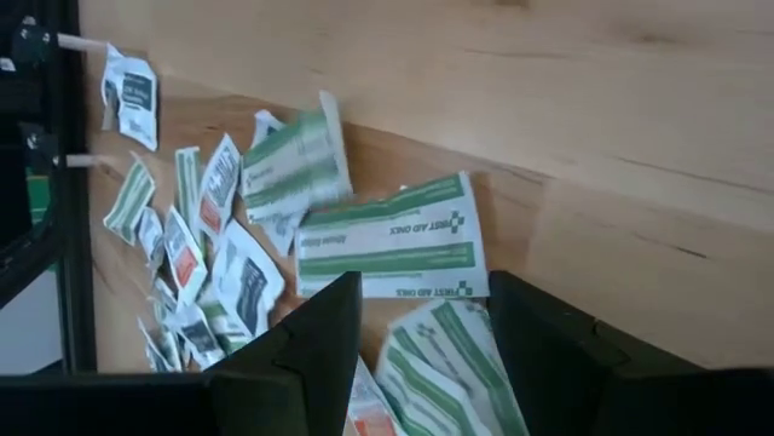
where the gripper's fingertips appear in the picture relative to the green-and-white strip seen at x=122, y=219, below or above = below
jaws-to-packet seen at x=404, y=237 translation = left by 0.7 centimetres, up by 0.4 centimetres, forward by 2.4 centimetres
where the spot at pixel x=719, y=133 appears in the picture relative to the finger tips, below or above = above
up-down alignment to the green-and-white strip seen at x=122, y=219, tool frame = down by 5.3 centimetres
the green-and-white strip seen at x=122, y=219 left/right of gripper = left
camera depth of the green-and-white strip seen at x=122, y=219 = 30.4 centimetres
